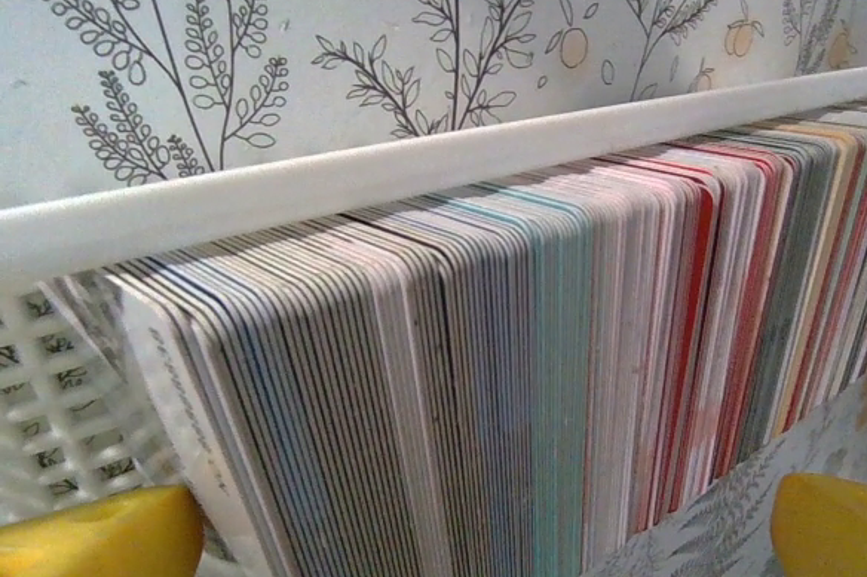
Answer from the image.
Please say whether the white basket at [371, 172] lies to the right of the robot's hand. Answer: no
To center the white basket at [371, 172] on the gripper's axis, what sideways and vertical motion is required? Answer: 16 mm left, then 53 mm up
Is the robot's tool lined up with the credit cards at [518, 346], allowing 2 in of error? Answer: yes
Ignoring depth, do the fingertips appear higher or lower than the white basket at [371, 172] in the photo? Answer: lower
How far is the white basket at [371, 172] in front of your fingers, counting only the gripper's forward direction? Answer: 7 mm
